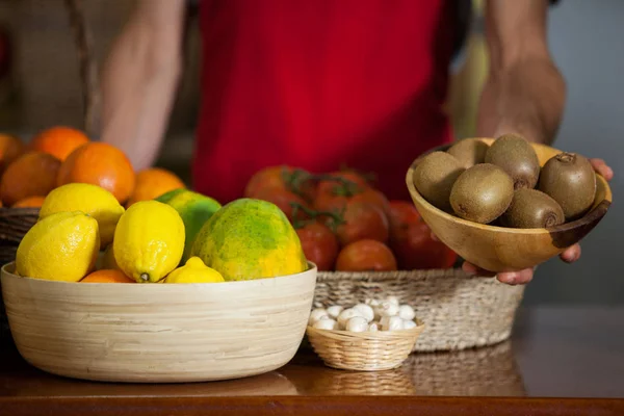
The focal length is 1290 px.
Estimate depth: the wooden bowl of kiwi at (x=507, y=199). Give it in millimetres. Roughly 1353 millimetres.
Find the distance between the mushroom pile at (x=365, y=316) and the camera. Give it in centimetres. Roughly 139 centimetres.
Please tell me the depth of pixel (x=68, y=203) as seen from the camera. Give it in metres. Roughly 1.38 metres.
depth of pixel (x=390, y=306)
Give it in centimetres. Roughly 141 centimetres.
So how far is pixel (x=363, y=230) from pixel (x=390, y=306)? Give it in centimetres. Roughly 16 centimetres.
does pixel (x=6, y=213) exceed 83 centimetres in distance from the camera Yes.
